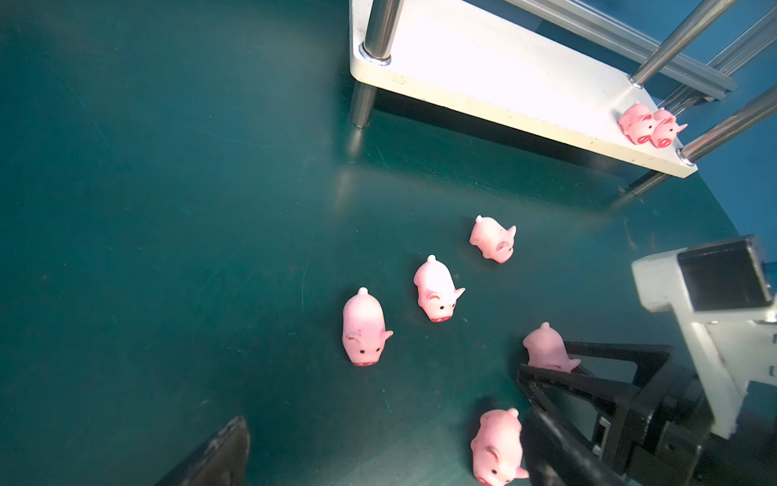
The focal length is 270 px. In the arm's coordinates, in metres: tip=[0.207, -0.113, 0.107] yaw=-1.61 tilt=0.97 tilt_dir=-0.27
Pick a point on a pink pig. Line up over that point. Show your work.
Pink pig: at (365, 335)
Where the gripper would land: (331, 421)
Error right in the picture ≈ 0.014 m
Error up in the picture ≈ 0.048 m
Picture right, in the arm's axes = (cos(yaw), sin(yaw)) = (cos(-1.61), sin(-1.61)) = (-0.039, -0.999)
Picture up, in the arm's axes = (-sin(yaw), cos(yaw)) = (0.999, -0.039)
Move = error right × picture right + error up × picture up = 0.014 × (-0.039, -0.999) + 0.048 × (0.999, -0.039) = (0.047, -0.016) m
Goal = tip + move = (0.207, -0.113) + (0.047, -0.016) = (0.254, -0.129) m
Length of the move = √(0.047² + (-0.016)²) = 0.050 m
Lined up already (within 0.02 m)? 0.050 ≥ 0.02, so no
